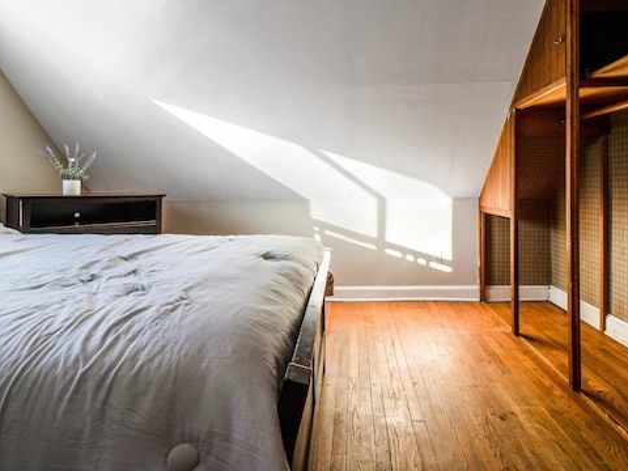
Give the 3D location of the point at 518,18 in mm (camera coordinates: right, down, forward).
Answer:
(1081, -1143, 2544)

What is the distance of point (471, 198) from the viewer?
3.90m

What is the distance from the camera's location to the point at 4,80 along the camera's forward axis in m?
3.42

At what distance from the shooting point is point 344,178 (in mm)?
3779

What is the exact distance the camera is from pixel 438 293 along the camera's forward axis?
12.9 feet

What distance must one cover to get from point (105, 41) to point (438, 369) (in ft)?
8.91

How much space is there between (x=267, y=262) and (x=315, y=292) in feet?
0.71

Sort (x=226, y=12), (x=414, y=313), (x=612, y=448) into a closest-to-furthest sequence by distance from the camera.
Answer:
(x=612, y=448)
(x=226, y=12)
(x=414, y=313)

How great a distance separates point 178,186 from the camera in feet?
13.1

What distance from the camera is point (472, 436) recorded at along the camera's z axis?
1.84m

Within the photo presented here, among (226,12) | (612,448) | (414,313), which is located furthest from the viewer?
(414,313)

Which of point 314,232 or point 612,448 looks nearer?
point 612,448

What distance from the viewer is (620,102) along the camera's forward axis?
251cm

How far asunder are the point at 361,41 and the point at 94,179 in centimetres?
256

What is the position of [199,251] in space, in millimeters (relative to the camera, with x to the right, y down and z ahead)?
(-448, 64, 1911)

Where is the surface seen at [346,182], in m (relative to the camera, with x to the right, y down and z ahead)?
(0.25, -0.42, 3.81)

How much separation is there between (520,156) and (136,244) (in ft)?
8.47

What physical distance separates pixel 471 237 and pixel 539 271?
605 millimetres

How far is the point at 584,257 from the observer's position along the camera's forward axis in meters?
3.36

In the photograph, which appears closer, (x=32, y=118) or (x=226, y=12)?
(x=226, y=12)

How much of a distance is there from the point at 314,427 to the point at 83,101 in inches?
109

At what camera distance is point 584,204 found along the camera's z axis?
332cm

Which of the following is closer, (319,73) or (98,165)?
(319,73)
